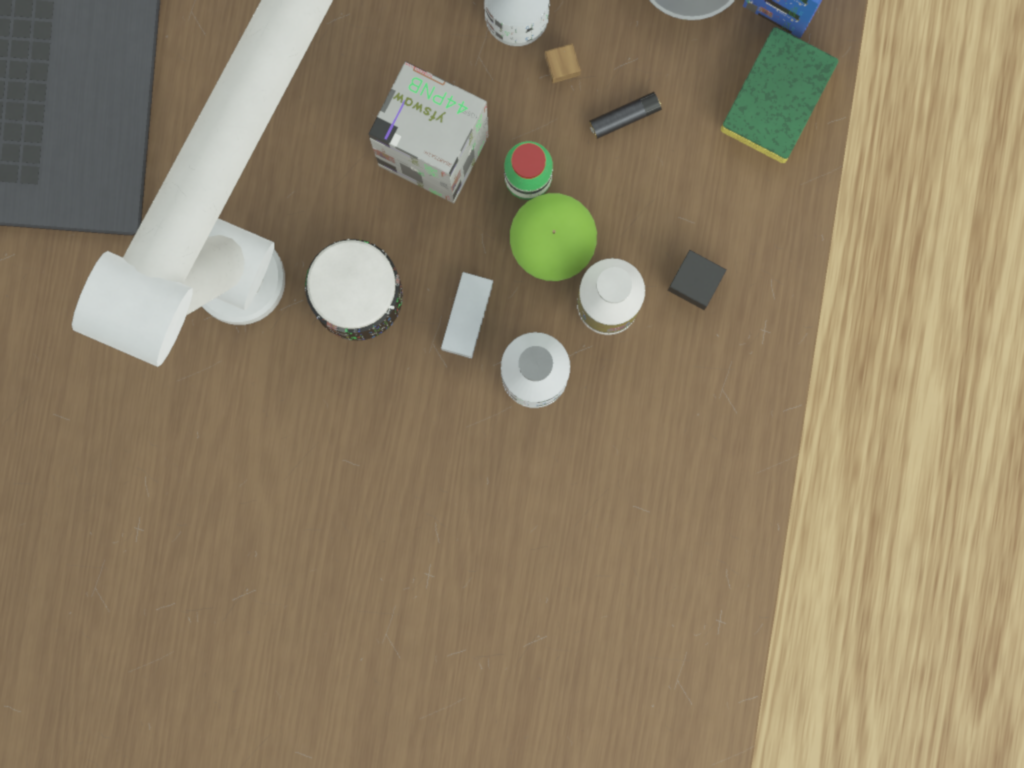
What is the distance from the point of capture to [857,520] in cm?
367.2

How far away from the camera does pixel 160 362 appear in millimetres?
2224

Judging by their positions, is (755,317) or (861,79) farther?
(861,79)

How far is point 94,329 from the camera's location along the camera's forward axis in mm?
2203

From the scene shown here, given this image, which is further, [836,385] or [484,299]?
[836,385]

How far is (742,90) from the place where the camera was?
2.719 metres

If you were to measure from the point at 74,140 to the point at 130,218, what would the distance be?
8.8 centimetres

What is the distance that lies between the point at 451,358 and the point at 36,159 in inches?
16.45

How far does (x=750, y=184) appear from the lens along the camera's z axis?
9.015 feet

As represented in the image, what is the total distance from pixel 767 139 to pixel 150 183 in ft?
1.844

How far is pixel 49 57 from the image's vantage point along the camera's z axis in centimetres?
274.4

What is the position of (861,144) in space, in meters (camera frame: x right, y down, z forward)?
(0.429, -0.294, 3.702)

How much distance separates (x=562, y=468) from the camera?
8.959 feet

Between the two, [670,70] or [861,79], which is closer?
[670,70]

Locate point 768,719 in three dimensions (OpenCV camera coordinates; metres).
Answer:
(0.311, 0.407, 3.656)

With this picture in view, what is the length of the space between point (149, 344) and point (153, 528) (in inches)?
22.03

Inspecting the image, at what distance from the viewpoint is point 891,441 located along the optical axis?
3.678m
